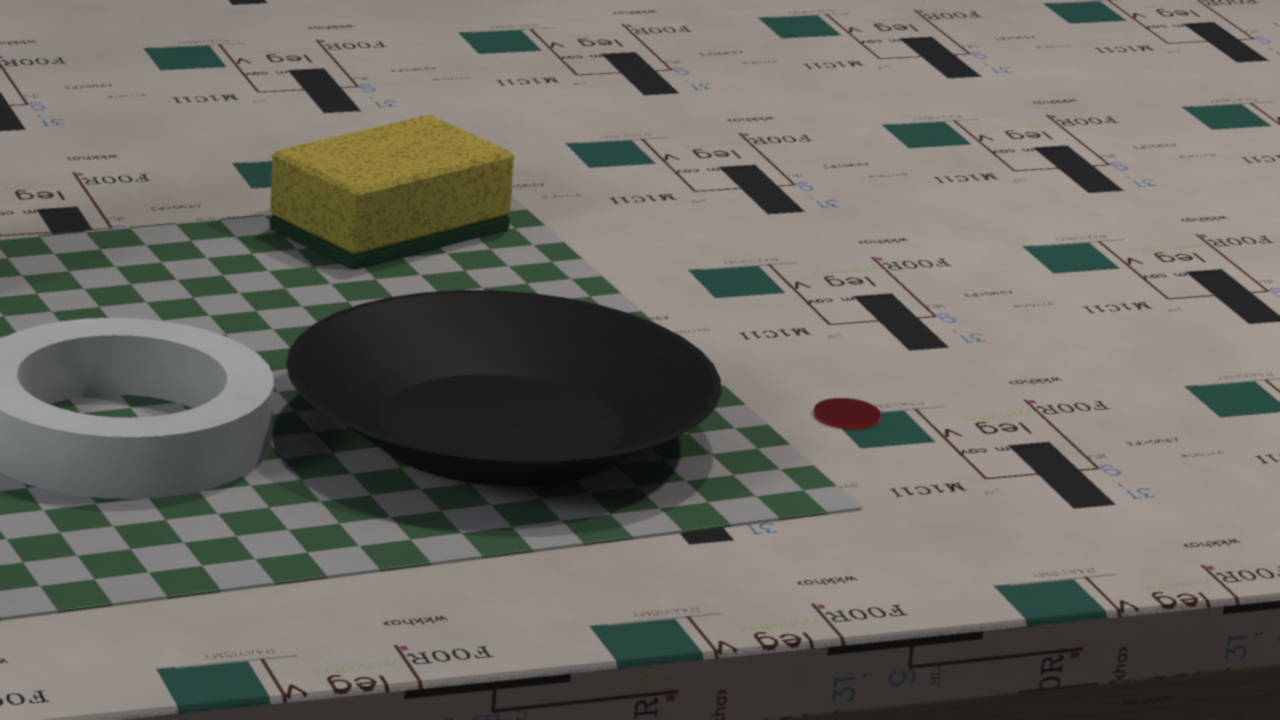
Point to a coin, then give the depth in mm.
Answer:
(847, 413), 1690 mm

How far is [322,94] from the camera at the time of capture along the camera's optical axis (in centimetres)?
198.6

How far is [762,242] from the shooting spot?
185.6 cm

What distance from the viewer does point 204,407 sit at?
5.232 ft

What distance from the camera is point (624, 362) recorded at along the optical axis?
5.539 feet

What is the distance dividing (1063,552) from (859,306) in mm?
232

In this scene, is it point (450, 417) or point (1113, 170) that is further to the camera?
point (1113, 170)

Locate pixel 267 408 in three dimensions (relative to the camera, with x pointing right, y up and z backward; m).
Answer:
(-0.135, -0.018, -1.609)

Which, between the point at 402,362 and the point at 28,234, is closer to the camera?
the point at 402,362

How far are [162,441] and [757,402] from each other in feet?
0.82

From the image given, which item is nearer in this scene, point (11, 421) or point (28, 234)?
point (11, 421)

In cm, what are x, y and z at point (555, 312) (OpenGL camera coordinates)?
(-3.2, 1.8, -171.0)

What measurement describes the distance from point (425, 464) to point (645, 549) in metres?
0.09

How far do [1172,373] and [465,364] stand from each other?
0.929 ft

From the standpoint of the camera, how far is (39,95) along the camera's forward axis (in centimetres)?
195.9

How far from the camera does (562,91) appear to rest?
2.01m

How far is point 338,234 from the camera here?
1792mm

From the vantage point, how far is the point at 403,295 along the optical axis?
1.71 m
